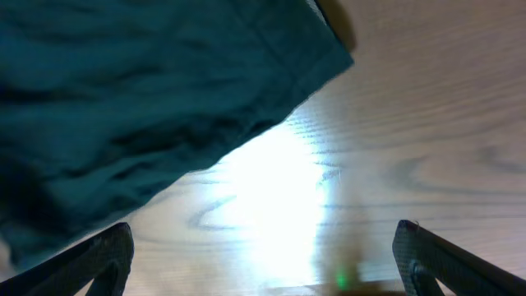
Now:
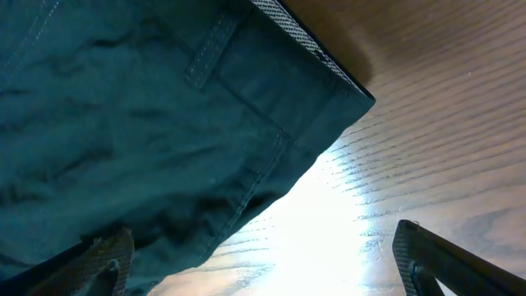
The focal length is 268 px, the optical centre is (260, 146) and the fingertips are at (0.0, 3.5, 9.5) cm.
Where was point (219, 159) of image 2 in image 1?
[239, 88]
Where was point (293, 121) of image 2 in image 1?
[299, 66]
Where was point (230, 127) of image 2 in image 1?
[253, 64]
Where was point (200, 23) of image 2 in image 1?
out of view
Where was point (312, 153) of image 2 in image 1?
[306, 91]
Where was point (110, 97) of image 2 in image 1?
[167, 26]
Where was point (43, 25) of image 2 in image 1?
out of view
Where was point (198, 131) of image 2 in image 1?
[229, 63]
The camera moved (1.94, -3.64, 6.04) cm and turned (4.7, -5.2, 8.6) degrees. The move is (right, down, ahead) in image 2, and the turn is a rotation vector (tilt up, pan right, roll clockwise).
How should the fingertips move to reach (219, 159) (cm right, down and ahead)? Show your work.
Same point in image 1: (239, 88)
Lens distortion: small
Corrected for the turn = (239, 88) rotated by (-4.7, 5.2, -8.6) degrees = (257, 113)
Parallax in y = 113 - 159 = -46 px
Pixels from centre = 113 - 146 = -33 px
Depth = (focal length · move down - pixels from centre · move ahead) / parallax = (268 · (-3.64) - (-33) · 6.04) / (-46) = (-975.52 - (-199.32)) / (-46) = -776.2 / (-46) = 16.9 cm
Right of the camera = (x - centre x) · depth / focal length = (219 - 260) · 16.9 / 268 = -2.6 cm
Down from the camera = (y - centre y) · depth / focal length = (159 - 146) · 16.9 / 268 = 0.8 cm
From the fingertips = (right, down, depth) - fingertips = (-2.6, 0.8, 16.9) - (0.0, 3.5, 9.5) = (-2.6, -2.7, 7.4) cm
Between the fingers? no
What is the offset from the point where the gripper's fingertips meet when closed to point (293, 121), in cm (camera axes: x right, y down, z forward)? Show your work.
Same point in image 1: (299, 66)
Lens distortion: small
Corrected for the turn = (299, 66) rotated by (-4.7, 5.2, -8.6) degrees = (312, 82)
Parallax in y = 82 - 121 = -39 px
Pixels from centre = 82 - 146 = -64 px
Depth = (focal length · move down - pixels from centre · move ahead) / parallax = (268 · (-3.64) - (-64) · 6.04) / (-39) = (-975.52 - (-386.56)) / (-39) = -588.96 / (-39) = 15.1 cm
Right of the camera = (x - centre x) · depth / focal length = (293 - 260) · 15.1 / 268 = 1.9 cm
Down from the camera = (y - centre y) · depth / focal length = (121 - 146) · 15.1 / 268 = -1.4 cm
From the fingertips = (right, down, depth) - fingertips = (1.9, -1.4, 15.1) - (0.0, 3.5, 9.5) = (1.9, -4.9, 5.6) cm
Between the fingers? no
